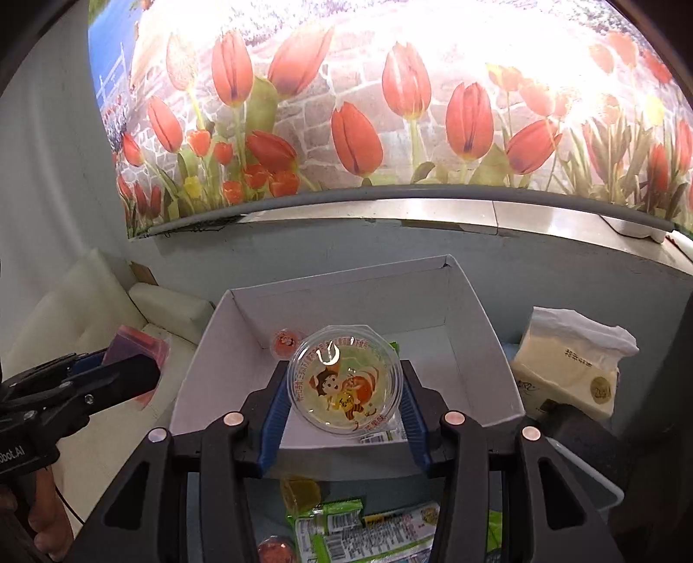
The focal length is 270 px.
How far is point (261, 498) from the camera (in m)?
0.224
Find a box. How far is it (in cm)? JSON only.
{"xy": [468, 312], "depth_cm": 25.7}
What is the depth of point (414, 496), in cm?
20.5
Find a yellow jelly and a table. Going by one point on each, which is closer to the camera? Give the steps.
Yellow jelly: at (347, 383), depth ≈ 10.0 cm
Table: at (390, 494), depth ≈ 21.2 cm
Compare the depths: 10.0 < 21.2
Closer: yellow jelly
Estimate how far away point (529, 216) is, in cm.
31.7
